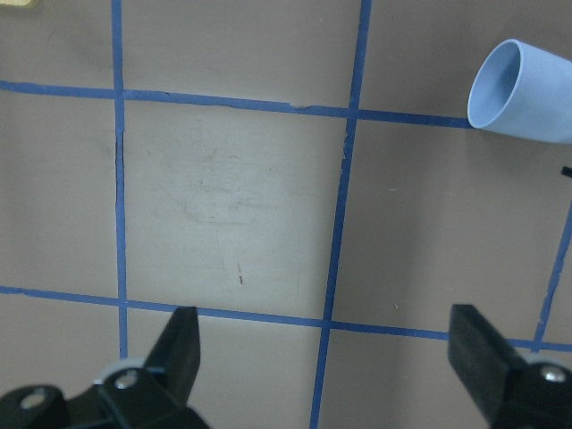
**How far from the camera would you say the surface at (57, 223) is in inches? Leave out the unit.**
18

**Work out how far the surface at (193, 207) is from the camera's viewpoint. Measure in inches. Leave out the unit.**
18

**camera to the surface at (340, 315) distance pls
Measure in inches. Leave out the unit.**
19

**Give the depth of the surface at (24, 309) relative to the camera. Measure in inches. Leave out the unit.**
20

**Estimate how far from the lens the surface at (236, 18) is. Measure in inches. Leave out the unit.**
16

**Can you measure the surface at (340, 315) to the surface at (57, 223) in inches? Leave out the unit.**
13

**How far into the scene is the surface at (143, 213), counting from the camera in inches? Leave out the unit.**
18

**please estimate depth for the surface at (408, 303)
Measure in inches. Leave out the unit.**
18

